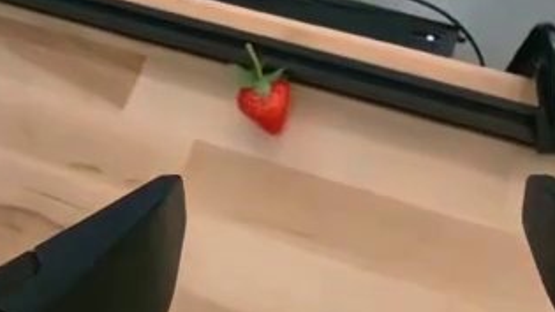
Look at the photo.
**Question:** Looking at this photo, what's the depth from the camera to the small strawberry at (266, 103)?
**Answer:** 13.4 in or so.

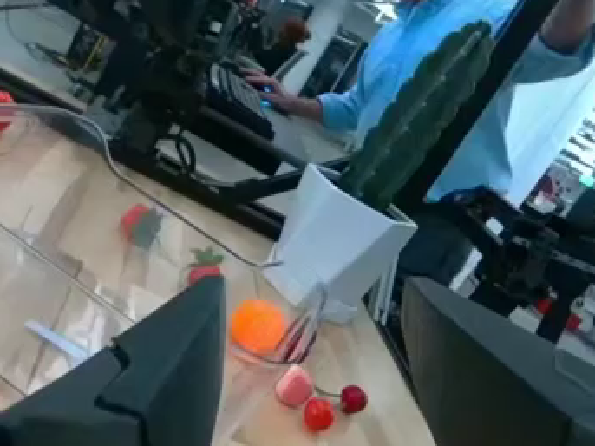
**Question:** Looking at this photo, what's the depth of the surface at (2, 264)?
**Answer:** 12.7 in or so.

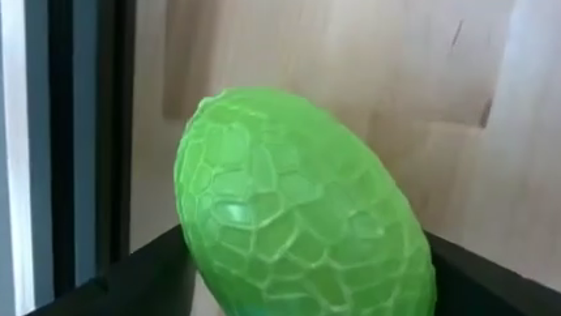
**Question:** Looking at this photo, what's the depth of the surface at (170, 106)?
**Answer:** 4.8 in or so.

